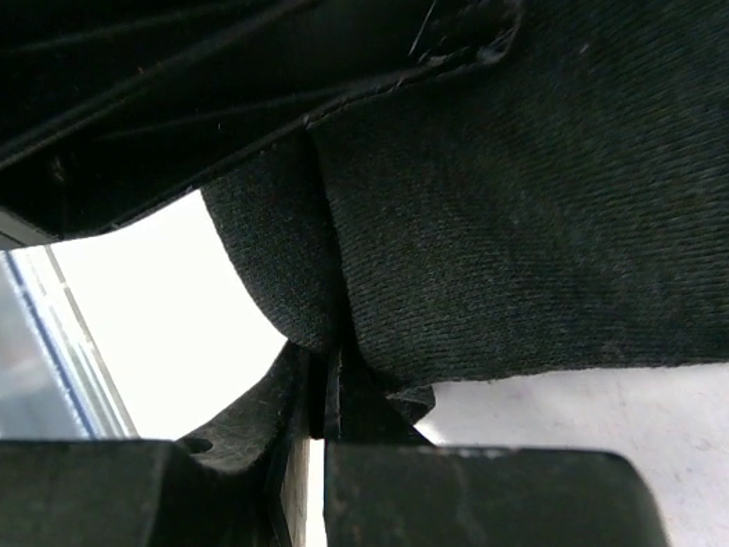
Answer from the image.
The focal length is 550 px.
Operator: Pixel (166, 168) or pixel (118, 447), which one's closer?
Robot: Pixel (118, 447)
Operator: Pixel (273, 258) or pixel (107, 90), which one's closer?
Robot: Pixel (107, 90)
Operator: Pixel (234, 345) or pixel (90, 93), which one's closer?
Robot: Pixel (90, 93)
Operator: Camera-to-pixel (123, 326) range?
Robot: About 0.280 m
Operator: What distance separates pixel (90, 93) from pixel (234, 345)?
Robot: About 0.153 m
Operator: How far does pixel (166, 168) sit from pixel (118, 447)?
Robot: About 0.059 m
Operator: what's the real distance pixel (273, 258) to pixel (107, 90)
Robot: About 0.069 m
